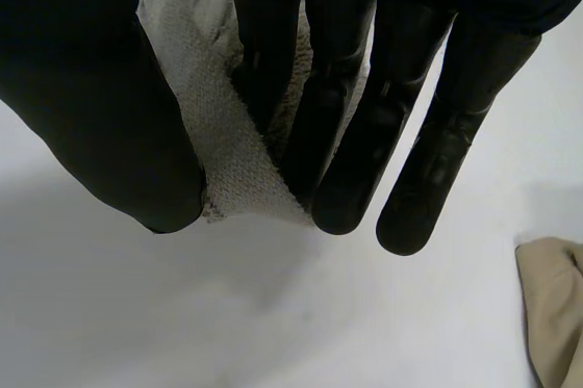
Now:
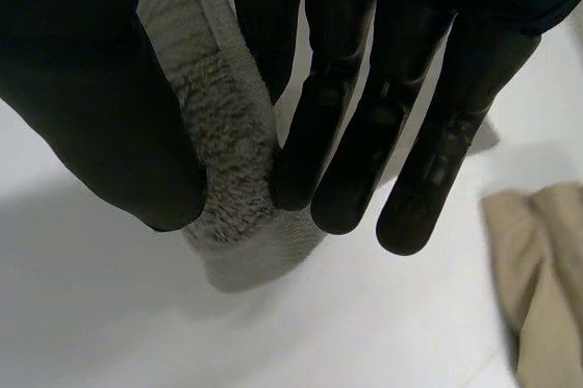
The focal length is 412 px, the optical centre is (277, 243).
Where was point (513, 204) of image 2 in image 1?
[553, 254]
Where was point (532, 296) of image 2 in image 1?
[569, 362]
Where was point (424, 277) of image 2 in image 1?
[449, 332]
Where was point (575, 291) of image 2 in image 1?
out of view
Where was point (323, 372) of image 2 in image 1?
out of view
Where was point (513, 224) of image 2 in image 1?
[552, 278]
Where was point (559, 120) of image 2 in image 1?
out of view
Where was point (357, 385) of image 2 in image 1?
out of view
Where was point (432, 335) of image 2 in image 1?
out of view
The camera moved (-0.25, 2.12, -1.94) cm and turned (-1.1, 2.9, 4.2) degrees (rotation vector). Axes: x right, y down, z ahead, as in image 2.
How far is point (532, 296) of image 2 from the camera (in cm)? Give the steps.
In image 1: (569, 362)
Lens distortion: small
With the camera's turn undone = (569, 362) rotated by (1.1, -2.9, -4.2) degrees = (545, 330)
Shift in y = 330 − 296 = 34 px
Pixels from centre = 330 − 243 = 87 px
Depth = (focal length × move down − pixels from centre × move ahead) / shift = (412 × 2.12 − 87 × (-1.94)) / 34 = (873.44 − (-168.78)) / 34 = 1042.22 / 34 = 30.7 cm
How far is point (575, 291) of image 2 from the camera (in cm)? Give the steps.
In image 1: out of view, so can't triangulate
Estimated depth ≈ 30.6 cm
